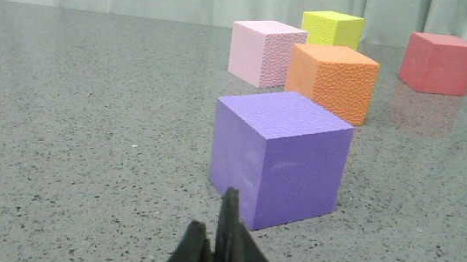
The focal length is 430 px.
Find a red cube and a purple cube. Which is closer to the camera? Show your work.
Red cube: pixel (440, 63), depth ≈ 50.5 cm
Purple cube: pixel (281, 147), depth ≈ 22.3 cm
Compare the depths: 22.3 < 50.5
Answer: purple cube
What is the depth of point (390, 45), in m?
0.759
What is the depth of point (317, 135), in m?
0.231
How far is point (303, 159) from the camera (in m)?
0.234
